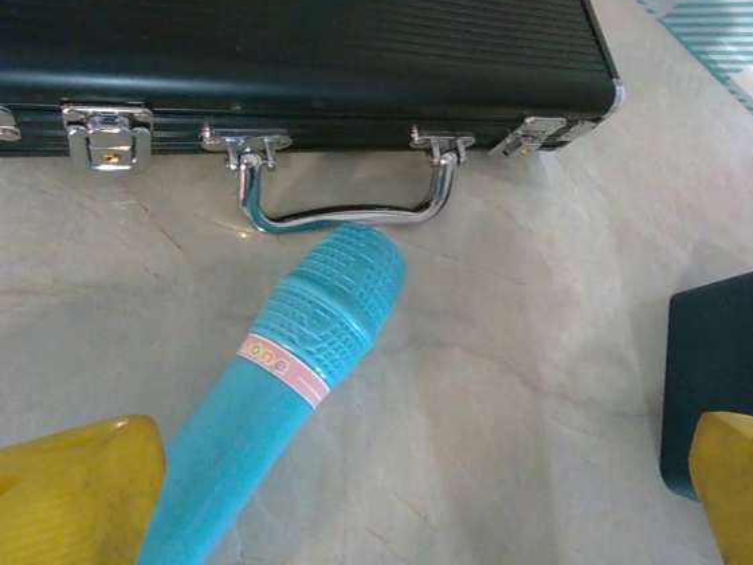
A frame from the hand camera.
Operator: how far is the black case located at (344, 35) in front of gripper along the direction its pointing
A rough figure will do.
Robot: 16 centimeters.
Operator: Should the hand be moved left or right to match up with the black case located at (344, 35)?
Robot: Left.
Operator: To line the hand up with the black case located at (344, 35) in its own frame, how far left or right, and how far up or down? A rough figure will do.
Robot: Left by 3 centimeters / up by 6 centimeters.
